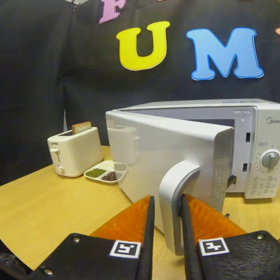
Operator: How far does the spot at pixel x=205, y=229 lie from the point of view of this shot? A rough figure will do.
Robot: The spot at pixel x=205, y=229 sits about 3 in away.
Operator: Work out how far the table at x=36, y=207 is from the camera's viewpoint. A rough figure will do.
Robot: The depth is 15 in.
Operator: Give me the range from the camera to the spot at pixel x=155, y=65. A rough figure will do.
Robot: Depth: 31 in.
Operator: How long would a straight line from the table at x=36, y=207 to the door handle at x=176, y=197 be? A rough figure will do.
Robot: Just about 17 in.
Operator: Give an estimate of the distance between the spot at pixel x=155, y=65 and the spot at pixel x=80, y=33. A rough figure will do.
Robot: Approximately 28 in.
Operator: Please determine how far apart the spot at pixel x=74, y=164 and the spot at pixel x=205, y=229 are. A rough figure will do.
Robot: It comes to 22 in.
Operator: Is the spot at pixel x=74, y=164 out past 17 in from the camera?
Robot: yep
